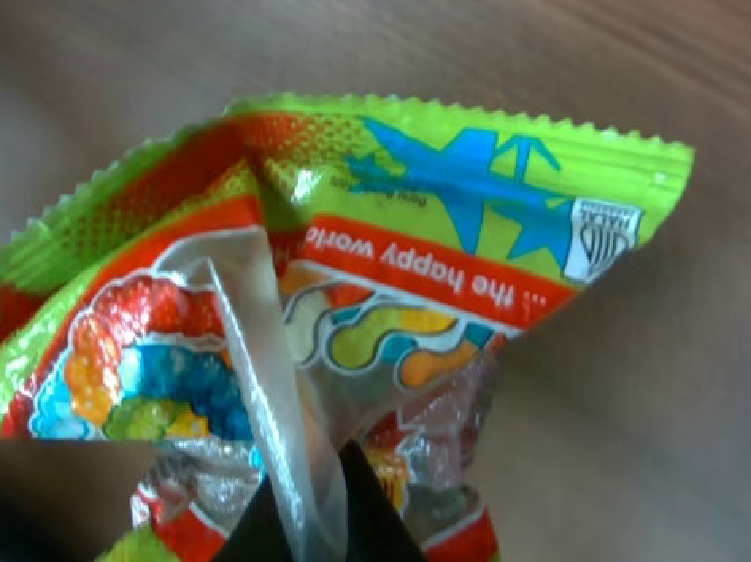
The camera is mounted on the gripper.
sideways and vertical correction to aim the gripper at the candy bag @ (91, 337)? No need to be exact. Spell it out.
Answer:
Forty-one millimetres left and twenty-three millimetres up.
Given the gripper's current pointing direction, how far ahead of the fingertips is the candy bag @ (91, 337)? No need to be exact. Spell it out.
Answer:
Seven millimetres.
